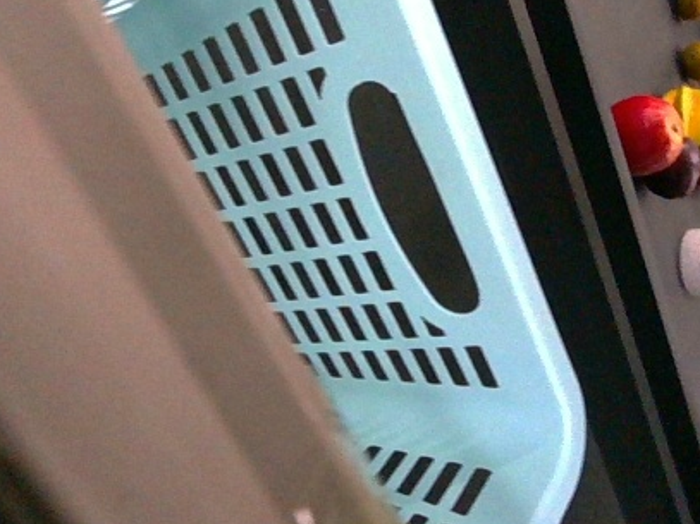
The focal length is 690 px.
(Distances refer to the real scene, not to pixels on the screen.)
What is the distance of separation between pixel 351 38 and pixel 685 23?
3.325 feet

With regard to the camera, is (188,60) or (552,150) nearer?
(188,60)

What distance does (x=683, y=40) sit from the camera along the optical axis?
1039 mm

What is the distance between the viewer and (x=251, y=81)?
0.937ft

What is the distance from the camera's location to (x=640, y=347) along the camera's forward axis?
76.7 cm

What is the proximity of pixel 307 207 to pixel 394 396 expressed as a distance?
11.1 cm

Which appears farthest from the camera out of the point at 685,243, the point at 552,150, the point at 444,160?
the point at 685,243

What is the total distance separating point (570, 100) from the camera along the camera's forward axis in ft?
2.162

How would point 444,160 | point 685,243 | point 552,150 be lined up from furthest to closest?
point 685,243 > point 552,150 > point 444,160

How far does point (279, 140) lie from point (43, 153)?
0.687ft

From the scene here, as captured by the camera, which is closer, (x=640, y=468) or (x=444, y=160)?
(x=444, y=160)

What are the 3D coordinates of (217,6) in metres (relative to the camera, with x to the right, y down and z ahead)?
(-0.052, -0.101, 0.268)

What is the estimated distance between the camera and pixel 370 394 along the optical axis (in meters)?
0.364

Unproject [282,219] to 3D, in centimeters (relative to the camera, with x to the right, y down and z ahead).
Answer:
(-3.1, -2.0, 32.2)

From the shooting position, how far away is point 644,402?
0.682 metres

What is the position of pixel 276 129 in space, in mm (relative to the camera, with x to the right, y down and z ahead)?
(-31, -57, 294)

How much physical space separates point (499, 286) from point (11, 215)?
0.226 m

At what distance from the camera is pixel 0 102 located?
8.8 centimetres

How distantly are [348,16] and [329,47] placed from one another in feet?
0.051

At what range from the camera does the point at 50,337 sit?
0.292ft

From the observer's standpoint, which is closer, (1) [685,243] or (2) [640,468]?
(2) [640,468]

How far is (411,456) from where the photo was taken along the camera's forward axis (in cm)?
34.1

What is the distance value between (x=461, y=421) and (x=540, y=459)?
43mm
